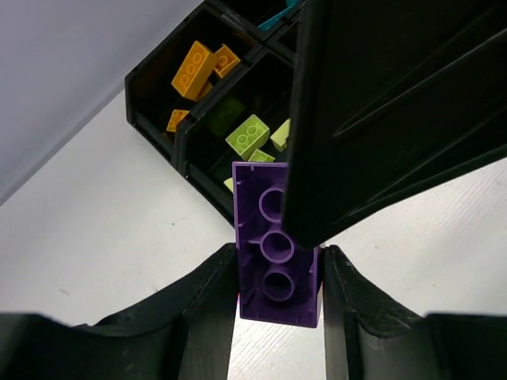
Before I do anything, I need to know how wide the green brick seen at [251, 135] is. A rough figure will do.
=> Around 0.05 m
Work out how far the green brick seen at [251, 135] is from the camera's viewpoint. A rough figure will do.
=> Around 0.43 m
